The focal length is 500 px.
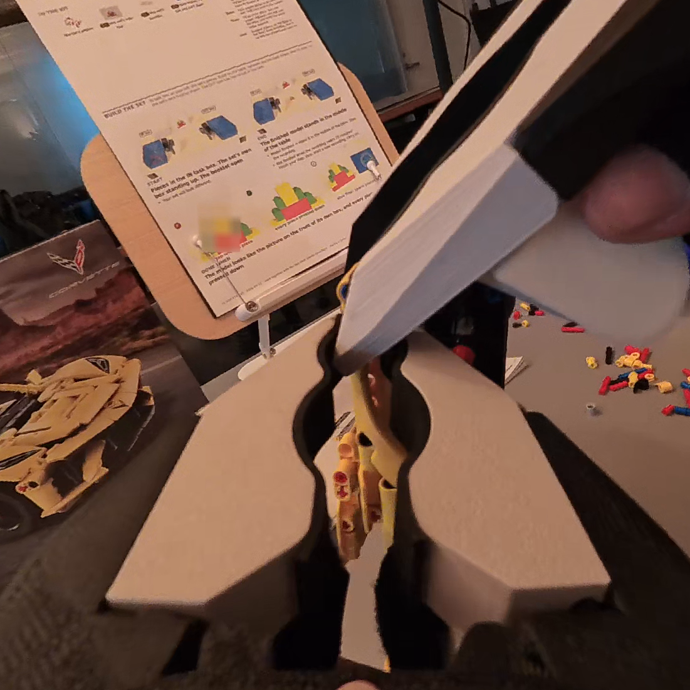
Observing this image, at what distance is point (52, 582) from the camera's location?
6.6 centimetres

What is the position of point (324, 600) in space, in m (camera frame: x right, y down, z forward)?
(-0.013, 0.176, 0.339)

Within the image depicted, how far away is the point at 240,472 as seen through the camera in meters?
0.083

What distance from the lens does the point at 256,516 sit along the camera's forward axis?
74 millimetres

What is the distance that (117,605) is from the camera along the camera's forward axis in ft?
0.209

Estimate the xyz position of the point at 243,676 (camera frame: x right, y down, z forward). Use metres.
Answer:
(-0.011, 0.035, 0.052)

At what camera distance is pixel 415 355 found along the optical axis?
0.112 m

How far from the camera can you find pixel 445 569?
0.067 metres

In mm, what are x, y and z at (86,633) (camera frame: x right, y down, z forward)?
(-30, 35, 60)

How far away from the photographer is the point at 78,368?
0.500 meters

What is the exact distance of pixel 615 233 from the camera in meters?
0.092

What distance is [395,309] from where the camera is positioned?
4.24 inches
